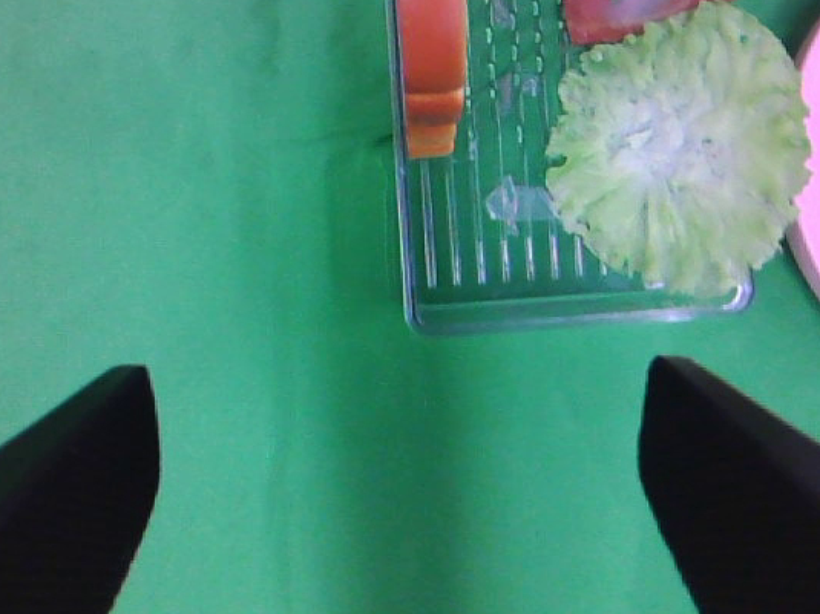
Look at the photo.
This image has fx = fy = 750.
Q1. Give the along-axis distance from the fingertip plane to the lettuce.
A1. Roughly 20.4 cm.

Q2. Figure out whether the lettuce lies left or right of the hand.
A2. I'm going with right.

